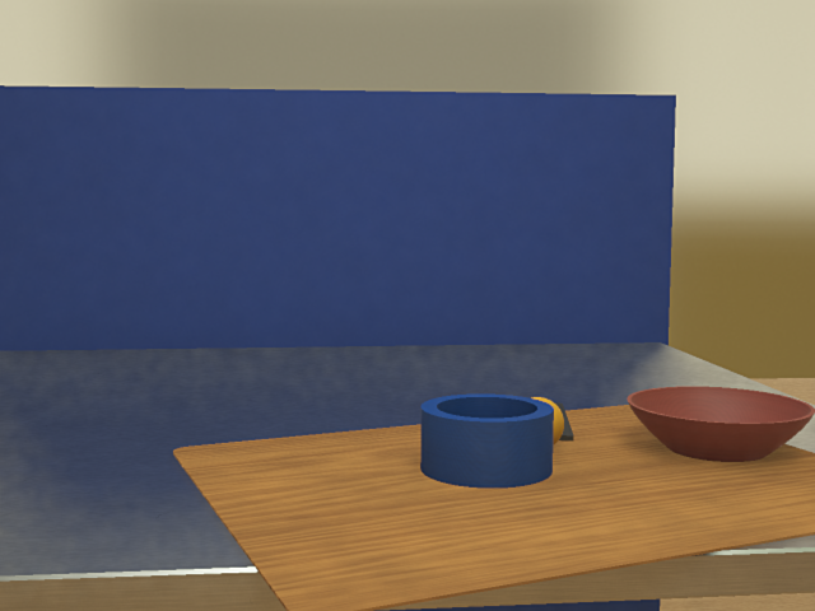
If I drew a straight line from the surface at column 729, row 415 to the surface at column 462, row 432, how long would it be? 28.6 centimetres
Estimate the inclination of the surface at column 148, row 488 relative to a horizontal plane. 0 deg
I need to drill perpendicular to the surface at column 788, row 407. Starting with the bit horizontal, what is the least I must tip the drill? 32 deg
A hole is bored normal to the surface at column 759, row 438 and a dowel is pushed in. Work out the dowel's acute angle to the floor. 40 deg
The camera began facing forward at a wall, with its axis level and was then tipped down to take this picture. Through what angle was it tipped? 6 deg
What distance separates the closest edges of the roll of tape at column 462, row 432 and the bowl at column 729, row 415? 8.1 centimetres
